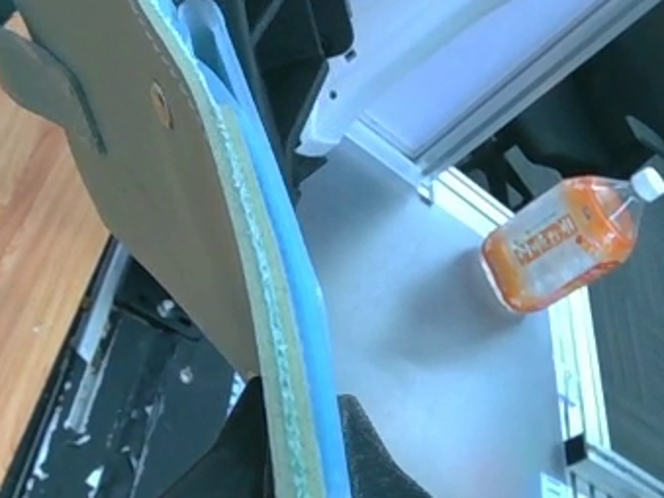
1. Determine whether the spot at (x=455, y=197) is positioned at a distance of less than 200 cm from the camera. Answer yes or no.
Yes.
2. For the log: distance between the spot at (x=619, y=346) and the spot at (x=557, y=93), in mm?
1049 mm.
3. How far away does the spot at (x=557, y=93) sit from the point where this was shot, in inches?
104 in.
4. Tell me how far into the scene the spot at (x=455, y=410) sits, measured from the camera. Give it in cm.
79 cm.
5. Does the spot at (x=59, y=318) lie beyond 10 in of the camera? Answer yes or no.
Yes.
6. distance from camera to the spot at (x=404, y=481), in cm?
10 cm.
